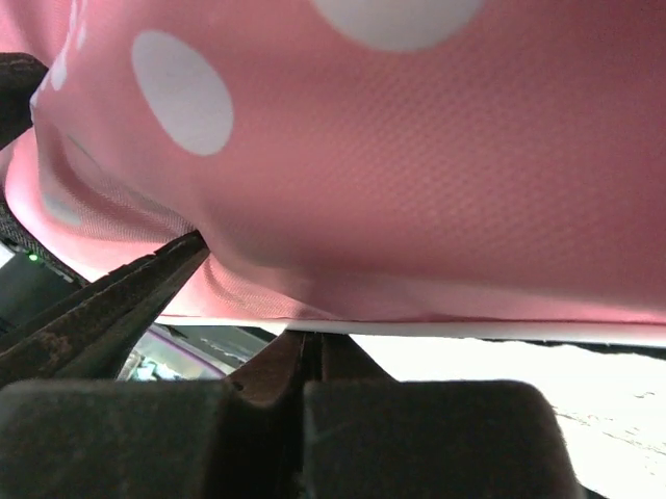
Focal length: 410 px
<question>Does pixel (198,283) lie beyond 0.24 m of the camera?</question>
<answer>No</answer>
